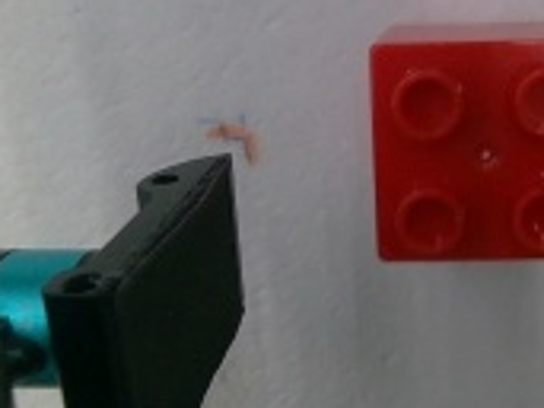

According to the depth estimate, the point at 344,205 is 139 millimeters from the camera.
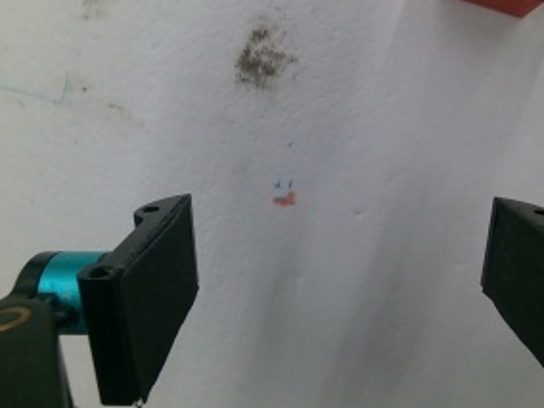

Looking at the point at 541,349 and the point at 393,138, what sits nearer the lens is the point at 541,349.
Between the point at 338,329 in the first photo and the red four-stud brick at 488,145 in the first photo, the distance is 69 millimeters.
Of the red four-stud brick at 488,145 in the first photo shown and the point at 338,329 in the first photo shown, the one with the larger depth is the point at 338,329 in the first photo shown.
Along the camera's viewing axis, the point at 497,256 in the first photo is 95 millimeters out.
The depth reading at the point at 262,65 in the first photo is 135 millimeters.
